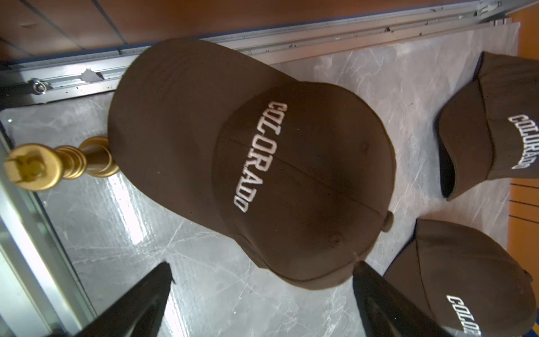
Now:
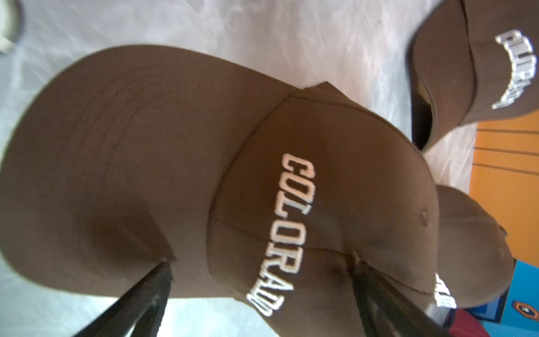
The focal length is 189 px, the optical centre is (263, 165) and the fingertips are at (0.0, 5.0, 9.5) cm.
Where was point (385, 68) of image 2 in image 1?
[417, 132]
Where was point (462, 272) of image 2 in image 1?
[484, 302]
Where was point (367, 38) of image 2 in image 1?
[402, 114]
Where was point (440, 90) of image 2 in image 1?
[461, 151]
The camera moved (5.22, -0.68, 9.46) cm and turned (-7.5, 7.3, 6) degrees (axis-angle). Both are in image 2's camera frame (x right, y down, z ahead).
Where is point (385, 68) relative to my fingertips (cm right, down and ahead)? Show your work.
Match in image 1: (417, 132)
Lens distortion: small, but non-square pixels can throw off triangulation
Depth ≈ 20.2 cm
Right of the camera ≈ 13.1 cm
Down from the camera ≈ -9.8 cm
Offset = (right, down, depth) - fingertips = (13.1, -9.8, 20.2) - (0.0, 5.0, 9.5) = (13.1, -14.8, 10.7) cm
Would the fingertips close on that exact spot? no
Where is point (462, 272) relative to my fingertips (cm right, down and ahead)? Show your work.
Match in image 1: (484, 302)
Lens distortion: small, but non-square pixels can throw off triangulation
Depth ≈ 20.5 cm
Right of the camera ≈ 21.7 cm
Down from the camera ≈ 10.9 cm
Offset = (right, down, depth) - fingertips = (21.7, 10.9, 20.5) - (0.0, 5.0, 9.5) = (21.7, 5.9, 11.0) cm
Would the fingertips close on that exact spot? no
